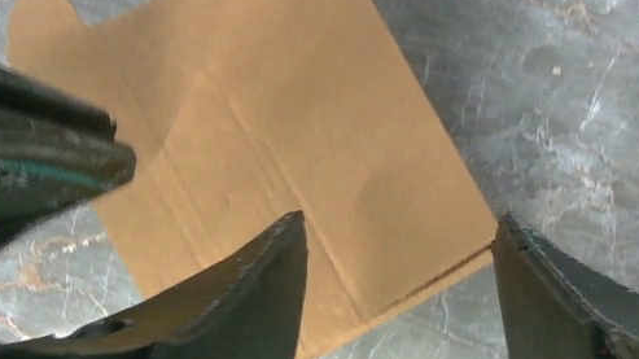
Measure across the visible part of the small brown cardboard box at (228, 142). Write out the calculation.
Real size ≈ 10.5 cm
Edge pixels: (99, 216), (397, 47)
Size in the image = √((397 - 99)² + (216 - 47)²) = 343 px
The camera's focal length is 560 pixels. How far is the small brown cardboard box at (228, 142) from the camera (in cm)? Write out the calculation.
Distance from the camera = focal length · real size / size in the image = 560 · 10.5 / 343 = 17.1 cm
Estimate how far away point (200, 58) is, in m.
0.174
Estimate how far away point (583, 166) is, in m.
0.207
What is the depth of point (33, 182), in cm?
12.6
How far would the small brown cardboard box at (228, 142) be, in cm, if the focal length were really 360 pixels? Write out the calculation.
Distance from the camera = focal length · real size / size in the image = 360 · 10.5 / 343 = 11.0 cm
